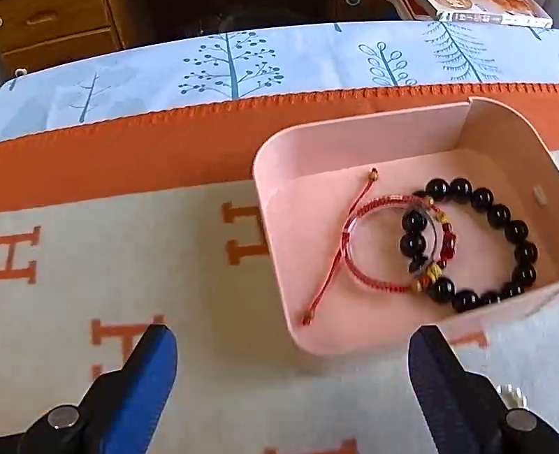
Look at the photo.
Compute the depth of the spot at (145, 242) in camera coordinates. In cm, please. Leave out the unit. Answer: 25.6
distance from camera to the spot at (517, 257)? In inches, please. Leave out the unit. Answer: 9.1
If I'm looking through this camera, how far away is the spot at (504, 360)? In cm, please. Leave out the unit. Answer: 20.8
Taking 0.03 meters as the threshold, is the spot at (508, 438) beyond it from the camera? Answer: Yes.
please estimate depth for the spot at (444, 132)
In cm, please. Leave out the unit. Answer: 26.5
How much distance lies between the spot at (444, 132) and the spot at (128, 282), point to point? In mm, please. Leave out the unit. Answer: 221
